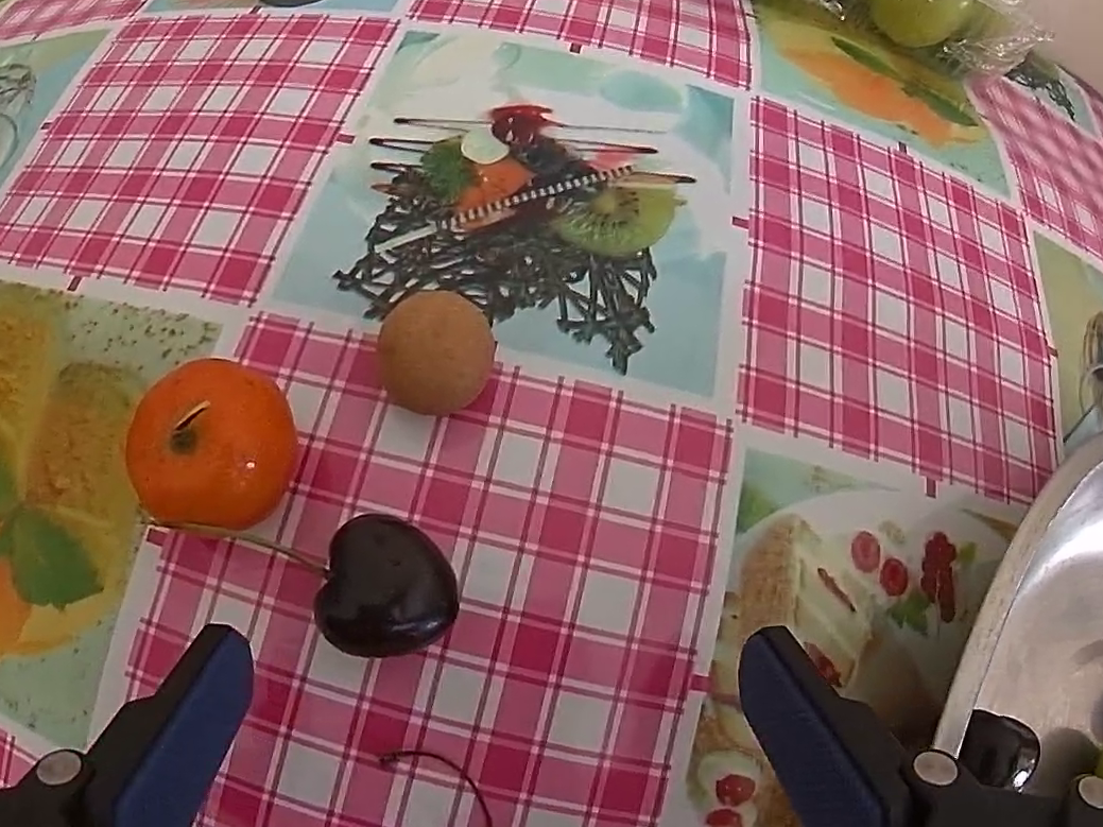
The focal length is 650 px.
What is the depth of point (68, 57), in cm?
19.5
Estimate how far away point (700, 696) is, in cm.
13.1
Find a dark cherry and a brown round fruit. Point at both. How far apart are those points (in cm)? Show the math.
Dark cherry: pixel (386, 586), depth ≈ 11.8 cm
Brown round fruit: pixel (437, 352), depth ≈ 13.3 cm
Difference in the image plane ≈ 4.6 cm
Depth difference = 13.3 − 11.8 = 1.5 cm
Total distance = √(difference in the image plane² + depth difference²) = √(4.6² + 1.5²) = 4.8 cm
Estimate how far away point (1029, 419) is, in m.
0.156
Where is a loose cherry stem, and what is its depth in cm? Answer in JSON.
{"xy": [465, 775], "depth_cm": 12.5}
